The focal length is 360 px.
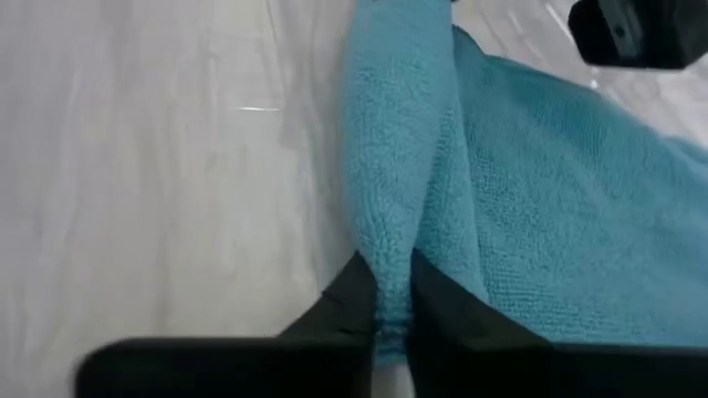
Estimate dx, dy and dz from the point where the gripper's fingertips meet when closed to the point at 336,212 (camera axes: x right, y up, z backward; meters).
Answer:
(-0.017, 0.014, -0.013)

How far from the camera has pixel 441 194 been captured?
0.395 ft

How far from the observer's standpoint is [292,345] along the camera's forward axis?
0.114 ft

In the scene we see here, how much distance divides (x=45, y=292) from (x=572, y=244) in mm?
180

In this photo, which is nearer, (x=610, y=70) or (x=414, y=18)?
(x=414, y=18)

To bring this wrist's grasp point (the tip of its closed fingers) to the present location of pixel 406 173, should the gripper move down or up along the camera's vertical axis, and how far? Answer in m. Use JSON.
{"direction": "up", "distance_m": 0.027}

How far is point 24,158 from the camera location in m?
0.100

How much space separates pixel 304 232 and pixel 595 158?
0.152 metres

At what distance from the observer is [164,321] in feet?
0.300

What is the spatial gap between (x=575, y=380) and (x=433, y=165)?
0.093 metres

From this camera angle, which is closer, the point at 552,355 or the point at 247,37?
the point at 552,355

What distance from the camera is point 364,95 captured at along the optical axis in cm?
11.7

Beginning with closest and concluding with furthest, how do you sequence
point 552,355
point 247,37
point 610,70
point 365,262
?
point 552,355 < point 365,262 < point 247,37 < point 610,70

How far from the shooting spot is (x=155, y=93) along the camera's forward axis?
0.123 metres

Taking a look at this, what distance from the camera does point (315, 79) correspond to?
0.149 meters

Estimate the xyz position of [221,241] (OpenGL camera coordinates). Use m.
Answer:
(-0.040, -0.012, -0.106)

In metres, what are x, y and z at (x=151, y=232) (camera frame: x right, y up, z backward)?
(-0.058, -0.009, -0.101)

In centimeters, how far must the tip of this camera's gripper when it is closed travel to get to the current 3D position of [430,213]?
2.1

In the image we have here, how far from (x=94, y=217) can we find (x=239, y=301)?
0.152ft

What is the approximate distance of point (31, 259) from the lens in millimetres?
89

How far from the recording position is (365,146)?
10.8cm

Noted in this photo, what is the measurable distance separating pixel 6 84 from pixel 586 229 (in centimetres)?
21.9

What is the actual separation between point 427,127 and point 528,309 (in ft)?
0.248

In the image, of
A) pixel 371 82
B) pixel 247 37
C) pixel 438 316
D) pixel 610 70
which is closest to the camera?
pixel 438 316

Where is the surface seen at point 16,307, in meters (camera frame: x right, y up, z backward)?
(-0.080, -0.025, -0.083)

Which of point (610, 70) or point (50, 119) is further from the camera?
point (610, 70)

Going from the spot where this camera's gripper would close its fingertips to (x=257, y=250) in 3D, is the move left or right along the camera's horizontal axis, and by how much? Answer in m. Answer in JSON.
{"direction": "left", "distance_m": 0.040}
